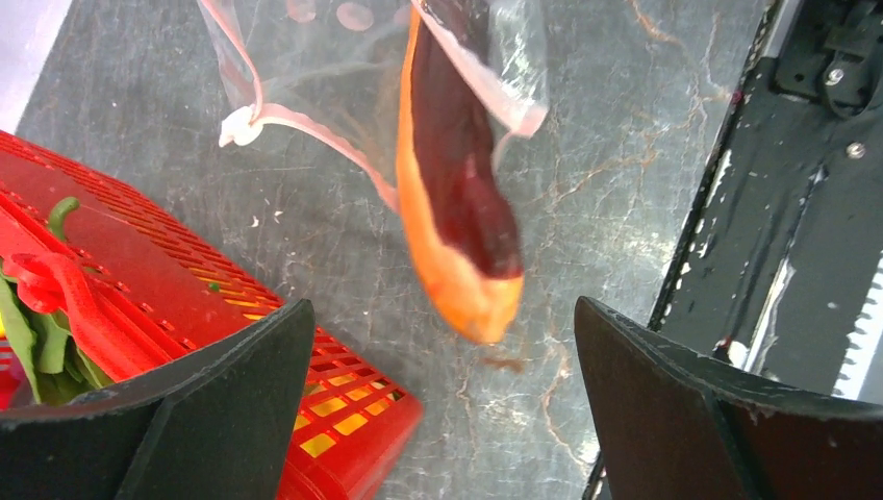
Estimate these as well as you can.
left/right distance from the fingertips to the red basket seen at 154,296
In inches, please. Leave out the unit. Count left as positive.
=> +5.8
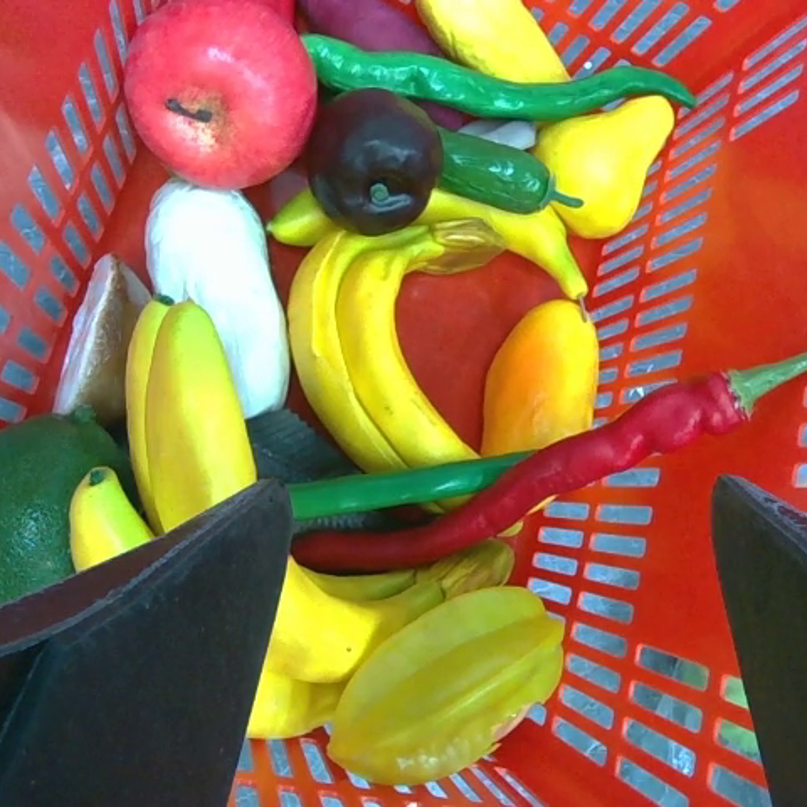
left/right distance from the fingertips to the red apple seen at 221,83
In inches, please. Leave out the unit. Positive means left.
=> +4.3
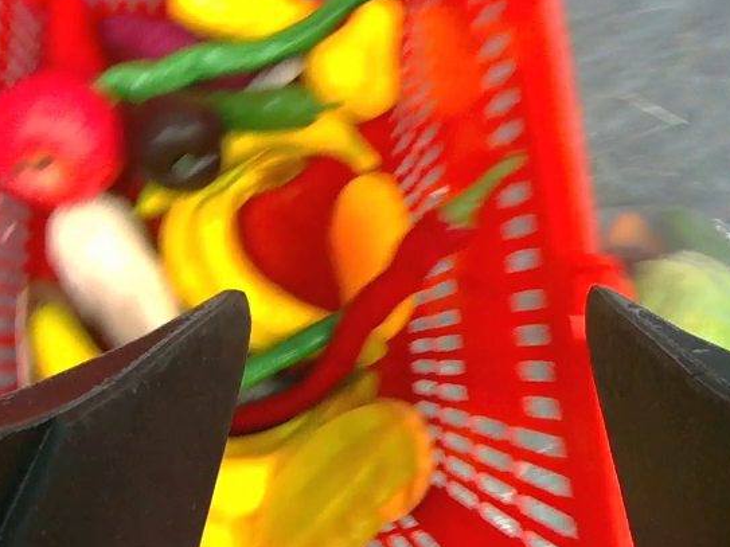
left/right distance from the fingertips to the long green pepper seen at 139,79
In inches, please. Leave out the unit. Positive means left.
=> +7.2
